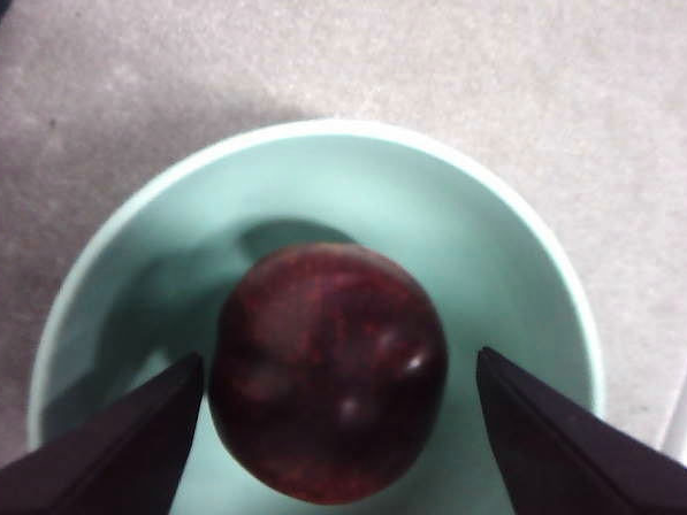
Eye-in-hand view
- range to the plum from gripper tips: 1.9 cm
